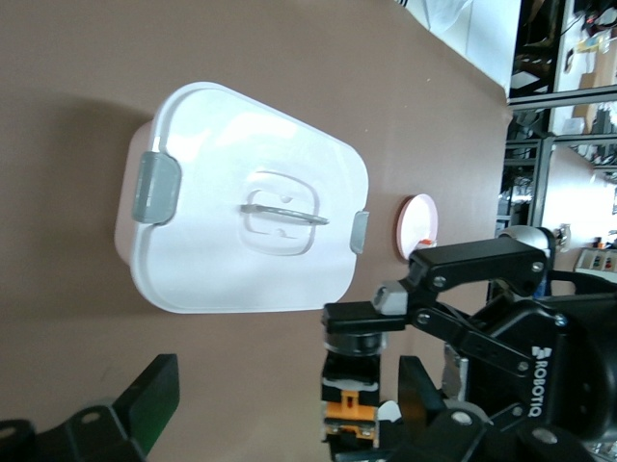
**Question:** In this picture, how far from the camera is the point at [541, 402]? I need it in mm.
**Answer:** Estimated at 211 mm.

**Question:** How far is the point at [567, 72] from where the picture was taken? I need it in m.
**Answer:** It's roughly 1.841 m from the lens.

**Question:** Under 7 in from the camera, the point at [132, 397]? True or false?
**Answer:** True

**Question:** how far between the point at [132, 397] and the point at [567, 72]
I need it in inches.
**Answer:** ~92.1 in

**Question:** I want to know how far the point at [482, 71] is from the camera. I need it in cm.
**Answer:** It's 114.1 cm away.

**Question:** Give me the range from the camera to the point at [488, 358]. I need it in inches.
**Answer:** I'd say 8.2 in.

